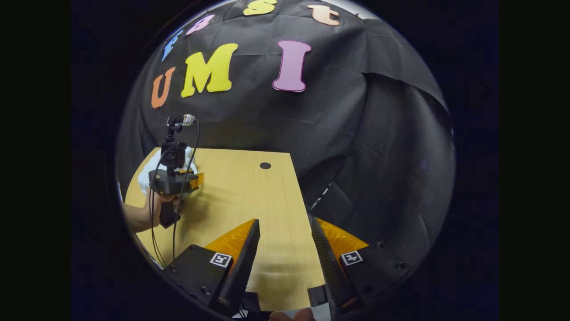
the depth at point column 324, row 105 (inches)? Around 27.7 in.
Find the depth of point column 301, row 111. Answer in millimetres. Somewhere near 715 mm.
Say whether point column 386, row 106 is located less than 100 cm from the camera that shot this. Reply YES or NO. YES
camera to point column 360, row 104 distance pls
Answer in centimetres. Depth: 71.3 cm.
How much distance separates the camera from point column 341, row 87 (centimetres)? It's about 63.8 cm away.
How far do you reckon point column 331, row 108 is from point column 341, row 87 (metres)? Around 0.159 m.
